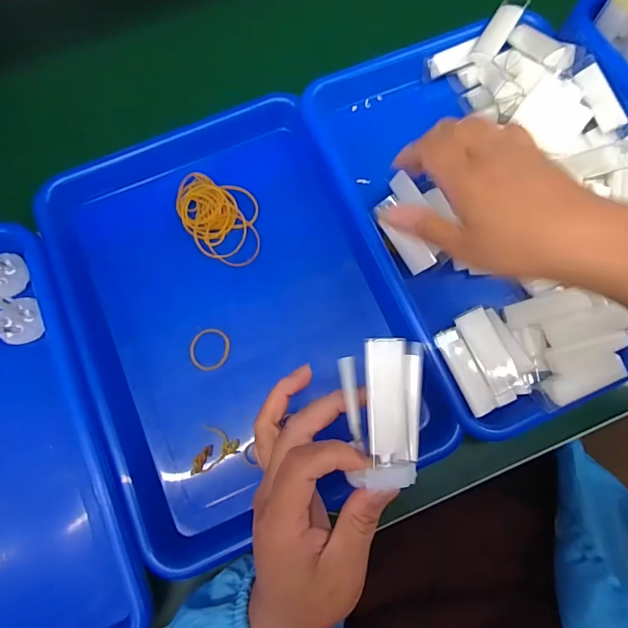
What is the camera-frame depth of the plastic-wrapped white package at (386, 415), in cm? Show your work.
Opposite edges: (380, 338), (380, 491)
Real span parallel to the image plane ≈ 8.1 cm
Span in pixels = 491 - 338 = 153 px
Focal length ≈ 410 px
Depth = focal length · real span / span in pixels = 410 · 8.1 / 153 = 21.7 cm
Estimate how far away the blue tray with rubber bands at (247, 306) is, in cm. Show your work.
Opposite edges: (97, 161), (242, 551)
Real span parallel to the image plane ≈ 34.8 cm
Span in pixels = √((242 - 97)² + (551 - 161)²) = 416 px
Depth = focal length · real span / span in pixels = 410 · 34.8 / 416 = 34.3 cm
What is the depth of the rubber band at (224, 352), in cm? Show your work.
Opposite edges: (209, 328), (209, 371)
Real span parallel to the image plane ≈ 3.5 cm
Span in pixels = 371 - 328 = 43 px
Depth = focal length · real span / span in pixels = 410 · 3.5 / 43 = 33.4 cm
